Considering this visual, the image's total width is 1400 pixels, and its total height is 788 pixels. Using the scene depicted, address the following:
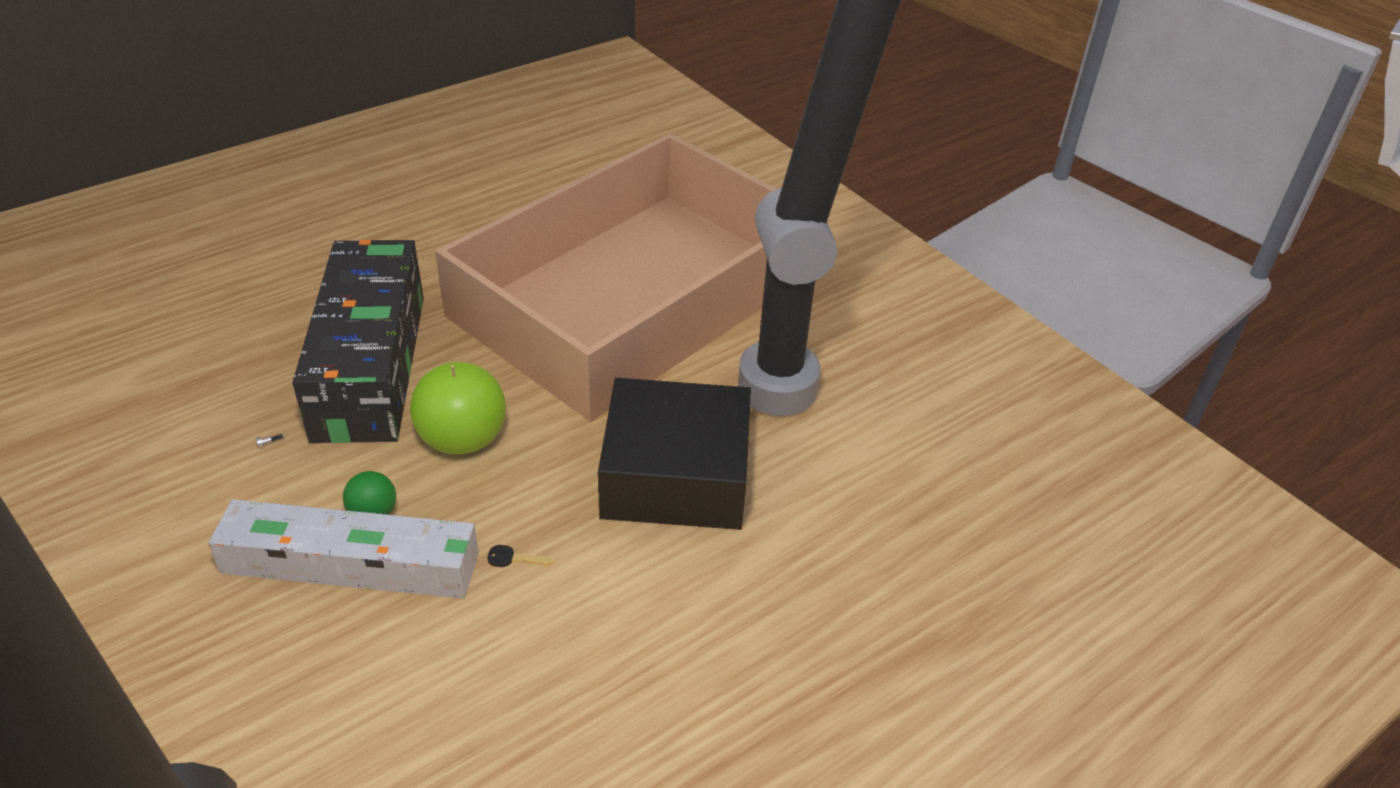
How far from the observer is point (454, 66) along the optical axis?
1.38 m

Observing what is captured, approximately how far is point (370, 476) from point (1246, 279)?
150.8cm

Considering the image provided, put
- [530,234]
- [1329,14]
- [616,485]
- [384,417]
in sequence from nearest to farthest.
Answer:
1. [616,485]
2. [384,417]
3. [530,234]
4. [1329,14]

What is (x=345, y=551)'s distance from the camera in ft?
2.67

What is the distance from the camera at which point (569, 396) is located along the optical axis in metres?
0.97

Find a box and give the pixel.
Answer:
(345, 548)

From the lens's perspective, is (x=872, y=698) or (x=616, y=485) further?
(x=616, y=485)

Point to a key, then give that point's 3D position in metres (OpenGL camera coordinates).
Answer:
[509, 557], at (-0.143, -0.123, -0.857)

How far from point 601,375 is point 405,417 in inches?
6.78

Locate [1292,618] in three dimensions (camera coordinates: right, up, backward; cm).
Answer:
(44.0, -16.7, -84.7)

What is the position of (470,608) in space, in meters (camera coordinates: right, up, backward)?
(-0.166, -0.155, -0.825)

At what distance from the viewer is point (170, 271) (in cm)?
110.1

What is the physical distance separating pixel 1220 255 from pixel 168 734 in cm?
171.6

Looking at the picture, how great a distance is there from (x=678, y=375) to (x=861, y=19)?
1.215 feet

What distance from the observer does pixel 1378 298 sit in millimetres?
2586

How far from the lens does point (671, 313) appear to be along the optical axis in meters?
0.98

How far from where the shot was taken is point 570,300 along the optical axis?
108.8 cm

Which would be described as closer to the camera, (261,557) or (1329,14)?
(261,557)

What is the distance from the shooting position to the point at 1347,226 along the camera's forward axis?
2799 millimetres
